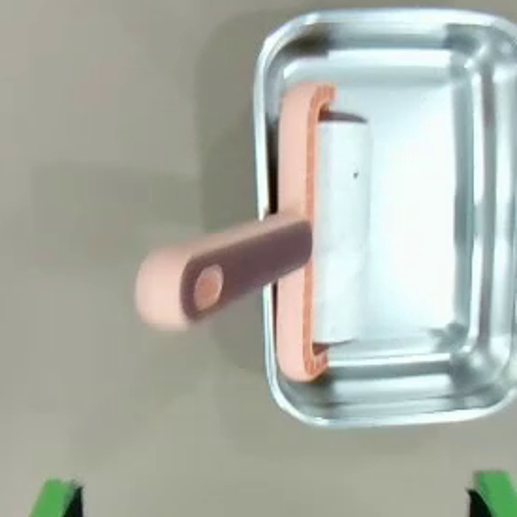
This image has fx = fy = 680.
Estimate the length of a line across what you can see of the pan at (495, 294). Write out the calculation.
Physical size ≈ 18.3 cm
Edge pixels: (400, 10), (400, 422)
Apparent size = 422 − 10 = 412 px
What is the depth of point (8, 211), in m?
0.334
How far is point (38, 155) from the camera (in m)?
0.328
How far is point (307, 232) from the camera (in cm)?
27.9
